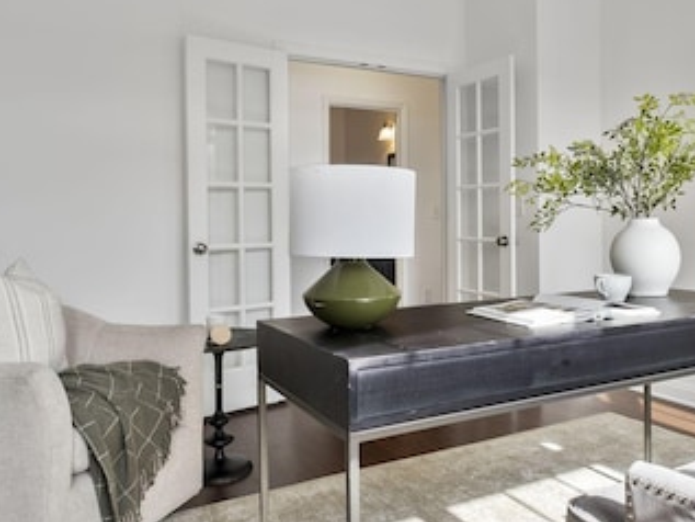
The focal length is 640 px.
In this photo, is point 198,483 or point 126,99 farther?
point 126,99

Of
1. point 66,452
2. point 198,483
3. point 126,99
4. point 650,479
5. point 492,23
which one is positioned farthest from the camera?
point 492,23

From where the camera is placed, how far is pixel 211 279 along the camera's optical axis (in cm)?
366

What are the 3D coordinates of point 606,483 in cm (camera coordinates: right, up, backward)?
(101, -86, -250)

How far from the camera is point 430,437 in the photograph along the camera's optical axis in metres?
3.11

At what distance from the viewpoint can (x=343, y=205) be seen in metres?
1.40

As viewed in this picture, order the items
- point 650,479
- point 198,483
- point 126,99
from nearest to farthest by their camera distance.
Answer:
1. point 650,479
2. point 198,483
3. point 126,99

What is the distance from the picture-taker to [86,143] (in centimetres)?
331

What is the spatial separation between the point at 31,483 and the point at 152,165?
1983mm

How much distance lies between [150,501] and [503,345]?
4.65 feet

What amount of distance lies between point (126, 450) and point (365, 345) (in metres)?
1.05

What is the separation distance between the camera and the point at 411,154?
6056 millimetres

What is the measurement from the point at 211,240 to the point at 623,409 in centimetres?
245

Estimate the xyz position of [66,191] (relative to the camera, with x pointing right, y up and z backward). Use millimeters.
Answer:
(-1388, 352, -3284)

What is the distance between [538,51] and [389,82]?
7.14ft

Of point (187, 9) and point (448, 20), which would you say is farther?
point (448, 20)

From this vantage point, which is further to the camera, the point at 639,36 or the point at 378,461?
the point at 639,36

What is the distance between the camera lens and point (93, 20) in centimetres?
330

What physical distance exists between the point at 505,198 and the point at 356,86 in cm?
211

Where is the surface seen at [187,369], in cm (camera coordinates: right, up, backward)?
(-57, -39, -240)

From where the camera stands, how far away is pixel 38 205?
3.23 meters

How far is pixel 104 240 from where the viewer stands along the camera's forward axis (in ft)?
11.1

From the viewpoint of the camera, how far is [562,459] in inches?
109
